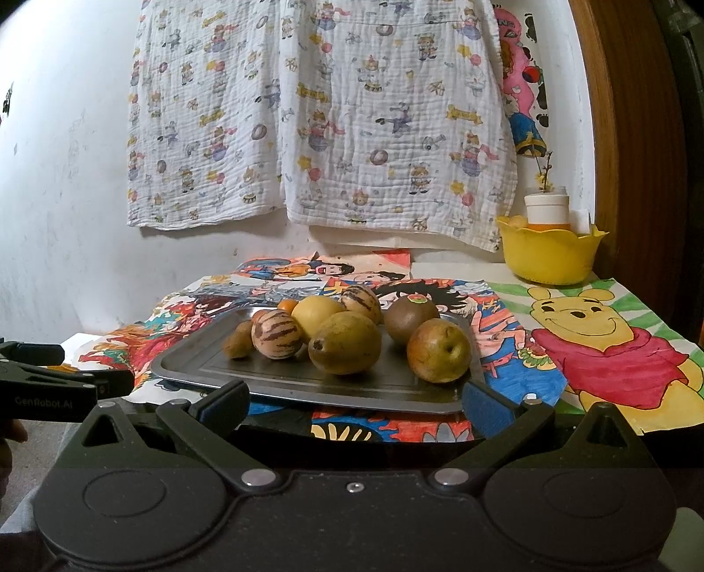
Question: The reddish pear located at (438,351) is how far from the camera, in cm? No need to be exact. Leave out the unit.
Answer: 23

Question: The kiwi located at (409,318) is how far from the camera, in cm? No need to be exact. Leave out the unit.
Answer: 31

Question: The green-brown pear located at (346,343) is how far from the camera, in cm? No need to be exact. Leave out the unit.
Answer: 25

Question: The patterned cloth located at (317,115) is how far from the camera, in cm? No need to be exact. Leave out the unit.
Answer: 57

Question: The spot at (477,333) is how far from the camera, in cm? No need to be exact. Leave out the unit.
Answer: 34

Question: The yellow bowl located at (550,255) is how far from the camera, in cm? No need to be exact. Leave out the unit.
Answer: 44

